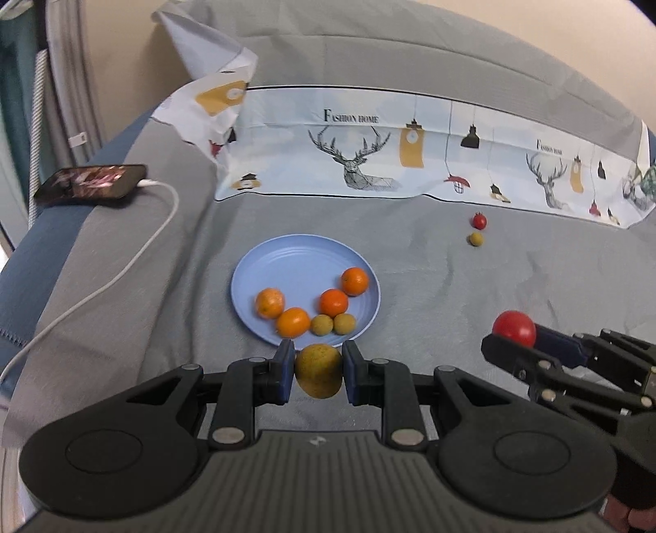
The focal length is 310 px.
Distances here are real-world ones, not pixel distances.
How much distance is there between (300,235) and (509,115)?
0.659m

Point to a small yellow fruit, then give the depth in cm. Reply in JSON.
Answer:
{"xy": [476, 239], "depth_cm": 52.2}

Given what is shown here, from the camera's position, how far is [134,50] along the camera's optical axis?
1.894 feet

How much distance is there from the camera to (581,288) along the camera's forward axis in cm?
46.7

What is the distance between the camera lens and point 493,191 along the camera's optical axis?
673 millimetres

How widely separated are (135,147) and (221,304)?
0.258 m

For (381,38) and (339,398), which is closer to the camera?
(339,398)

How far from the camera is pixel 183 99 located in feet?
1.505

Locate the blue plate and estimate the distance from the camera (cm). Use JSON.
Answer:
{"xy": [287, 263], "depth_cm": 44.3}

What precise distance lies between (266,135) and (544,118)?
0.771 m

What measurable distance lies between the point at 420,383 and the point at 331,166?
63.3 centimetres

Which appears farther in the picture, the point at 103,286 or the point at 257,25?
the point at 257,25

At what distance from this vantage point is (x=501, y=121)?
0.625 m

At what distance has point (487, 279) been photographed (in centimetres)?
46.9

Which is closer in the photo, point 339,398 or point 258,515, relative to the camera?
point 258,515

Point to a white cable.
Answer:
[123,271]

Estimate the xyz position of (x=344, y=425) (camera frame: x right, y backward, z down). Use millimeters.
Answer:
(25, -297, 162)

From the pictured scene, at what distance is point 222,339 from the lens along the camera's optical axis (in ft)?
1.133

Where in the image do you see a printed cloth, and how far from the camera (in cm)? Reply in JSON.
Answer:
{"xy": [410, 160], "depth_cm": 68.5}

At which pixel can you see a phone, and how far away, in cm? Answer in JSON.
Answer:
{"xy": [92, 183], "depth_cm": 27.8}

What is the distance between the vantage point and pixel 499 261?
50.2 centimetres

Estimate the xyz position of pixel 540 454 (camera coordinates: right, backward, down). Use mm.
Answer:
(48, -44, 39)

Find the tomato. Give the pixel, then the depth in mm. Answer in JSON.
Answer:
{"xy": [513, 328], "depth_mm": 156}
